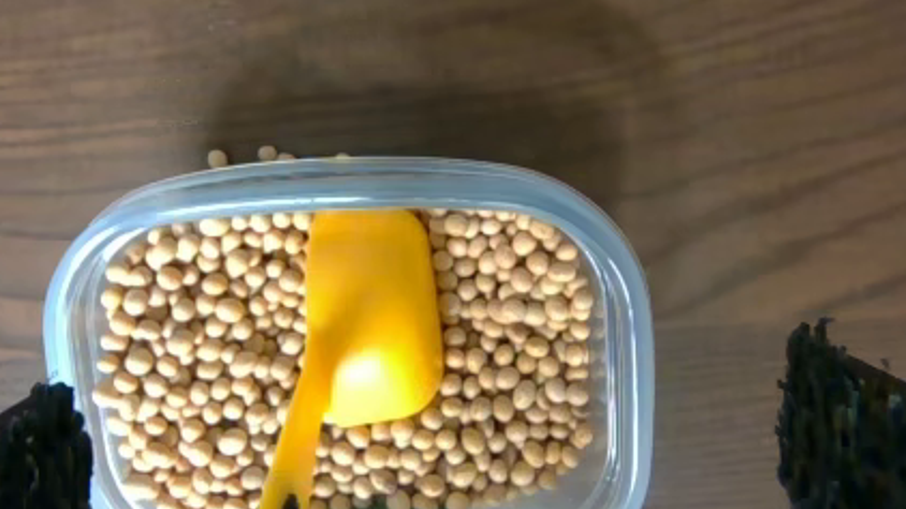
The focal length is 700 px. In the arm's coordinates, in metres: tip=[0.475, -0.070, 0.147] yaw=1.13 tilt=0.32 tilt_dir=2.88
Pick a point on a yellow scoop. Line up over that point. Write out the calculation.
Yellow scoop: pixel (374, 331)
Where the gripper would land: (430, 257)
Error right in the picture ≈ -0.014 m
Error up in the picture ≈ -0.015 m
Picture right, in the arm's axes = (cos(yaw), sin(yaw)) = (cos(1.13), sin(1.13)) = (0.427, 0.904)
Picture up, in the arm's axes = (-sin(yaw), cos(yaw)) = (-0.904, 0.427)
Move = error right × picture right + error up × picture up = -0.014 × (0.427, 0.904) + (-0.015) × (-0.904, 0.427) = (0.008, -0.019) m
Target = tip + move = (0.475, -0.070) + (0.008, -0.019) = (0.483, -0.089) m
Length of the move = √(0.008² + (-0.019)²) = 0.021 m
Lined up before the move (within 0.02 m)? 0.021 ≥ 0.02, so no
